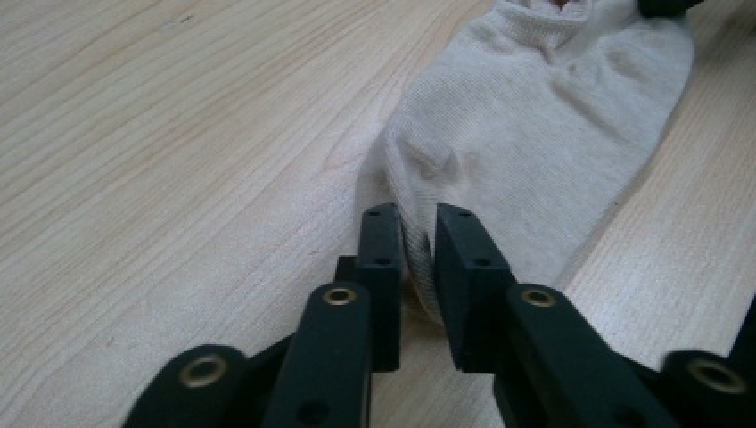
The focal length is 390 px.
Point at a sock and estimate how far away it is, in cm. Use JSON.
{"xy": [521, 136], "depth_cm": 14.6}
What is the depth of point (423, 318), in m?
0.12
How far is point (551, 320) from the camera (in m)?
0.06
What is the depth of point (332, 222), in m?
0.14
